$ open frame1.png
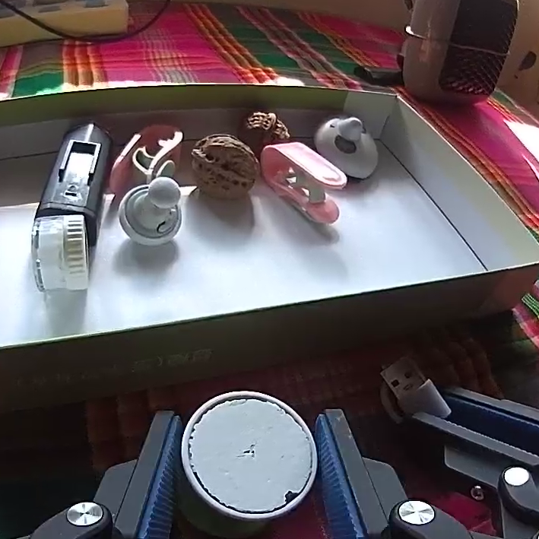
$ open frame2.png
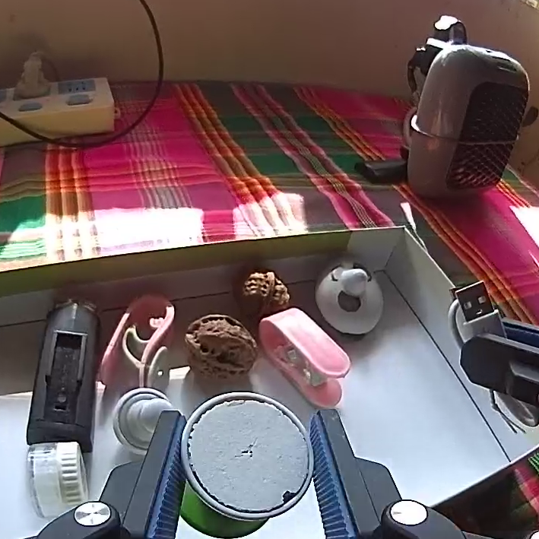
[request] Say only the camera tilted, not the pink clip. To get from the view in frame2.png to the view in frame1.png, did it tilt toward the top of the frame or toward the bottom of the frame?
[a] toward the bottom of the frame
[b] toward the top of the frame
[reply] [a]
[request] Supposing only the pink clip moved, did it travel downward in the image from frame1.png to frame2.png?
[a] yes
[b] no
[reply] [a]
